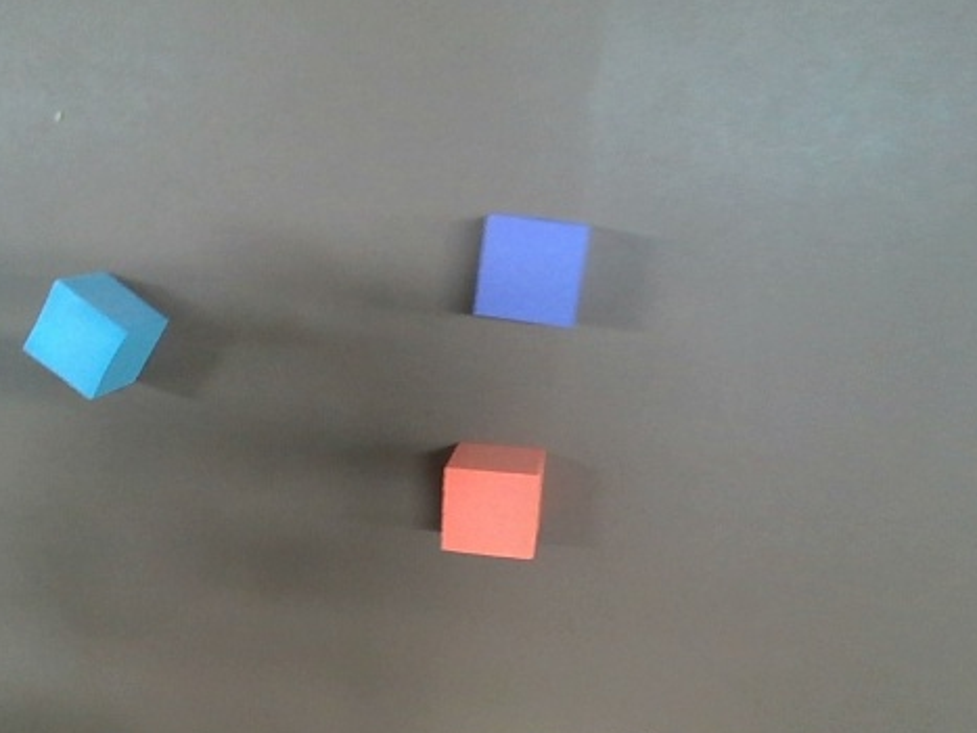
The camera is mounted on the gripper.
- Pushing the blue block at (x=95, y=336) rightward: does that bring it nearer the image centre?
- yes
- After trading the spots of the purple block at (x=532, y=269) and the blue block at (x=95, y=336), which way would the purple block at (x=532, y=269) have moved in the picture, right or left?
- left
